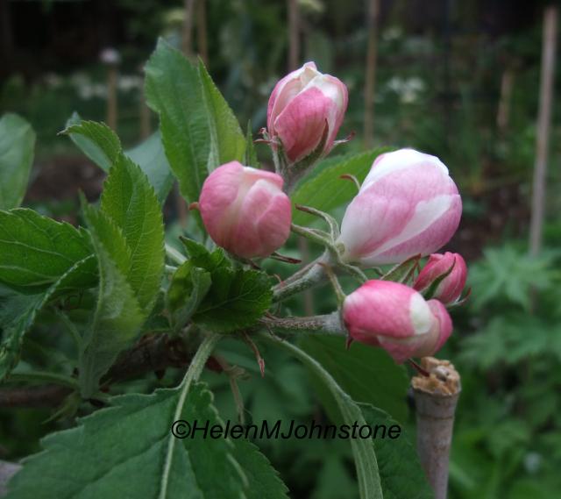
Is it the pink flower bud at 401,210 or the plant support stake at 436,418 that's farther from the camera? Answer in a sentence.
The plant support stake is farther.
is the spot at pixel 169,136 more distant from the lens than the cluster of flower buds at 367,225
Yes.
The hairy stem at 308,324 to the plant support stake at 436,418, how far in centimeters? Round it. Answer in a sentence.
I get 3 cm.
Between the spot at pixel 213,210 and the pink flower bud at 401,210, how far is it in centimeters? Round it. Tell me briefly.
Somewhere around 3 cm.
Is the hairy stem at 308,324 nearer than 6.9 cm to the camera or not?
No.
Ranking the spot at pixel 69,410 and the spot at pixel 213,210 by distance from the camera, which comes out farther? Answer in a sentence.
It would be the spot at pixel 69,410.
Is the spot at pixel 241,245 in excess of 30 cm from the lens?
No.
